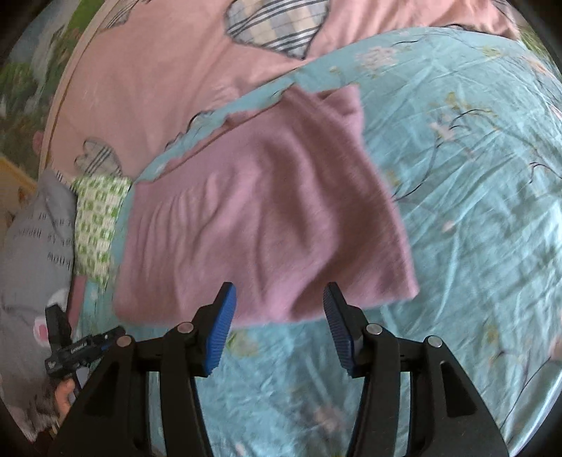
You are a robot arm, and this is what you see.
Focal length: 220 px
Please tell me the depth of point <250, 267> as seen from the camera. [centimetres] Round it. around 20 centimetres
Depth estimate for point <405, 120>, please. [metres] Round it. around 0.17 metres
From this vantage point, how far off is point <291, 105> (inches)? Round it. around 10 inches
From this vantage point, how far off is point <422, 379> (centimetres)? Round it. around 5 centimetres
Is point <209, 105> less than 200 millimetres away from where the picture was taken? no
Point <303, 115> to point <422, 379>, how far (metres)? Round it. around 0.26 metres
